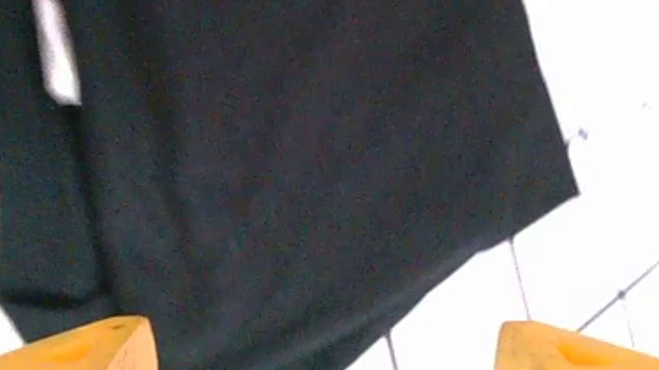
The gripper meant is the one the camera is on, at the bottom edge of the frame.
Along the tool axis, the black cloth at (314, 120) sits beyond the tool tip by 17.0 centimetres.
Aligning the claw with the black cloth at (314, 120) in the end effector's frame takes 0.2 centimetres to the left and 5.5 centimetres down.
